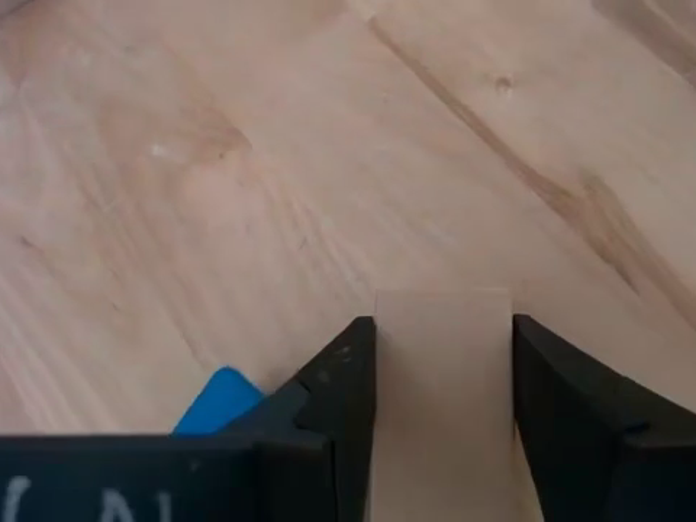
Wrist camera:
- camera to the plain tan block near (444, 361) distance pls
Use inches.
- 4.1 in
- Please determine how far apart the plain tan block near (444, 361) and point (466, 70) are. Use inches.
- 3.0 in
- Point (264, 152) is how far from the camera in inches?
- 5.1 in
